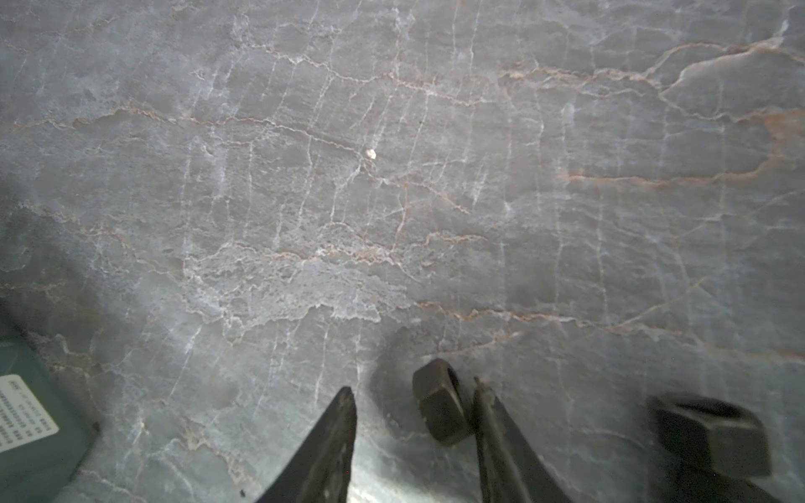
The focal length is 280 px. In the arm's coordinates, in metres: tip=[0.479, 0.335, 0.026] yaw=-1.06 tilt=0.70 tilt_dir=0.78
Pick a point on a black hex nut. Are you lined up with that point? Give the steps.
Black hex nut: pixel (439, 407)
Where the gripper would land if it went straight down: (415, 395)
Gap right in the picture ≈ 0.010 m
Gap up in the picture ≈ 0.002 m
Picture right, in the arm's axes = (cos(yaw), sin(yaw)) = (cos(-1.06), sin(-1.06)) = (0.489, -0.872)
Picture up, in the arm's axes = (-sin(yaw), cos(yaw)) = (0.872, 0.489)
Move = gap right × picture right + gap up × picture up = 0.010 × (0.489, -0.872) + 0.002 × (0.872, 0.489) = (0.007, -0.008) m
Goal = tip + move = (0.479, 0.335) + (0.007, -0.008) = (0.486, 0.327) m
Distance to move = √(0.007² + (-0.008)²) = 0.011 m
Lined up (within 0.02 m)? 0.011 < 0.02, so yes
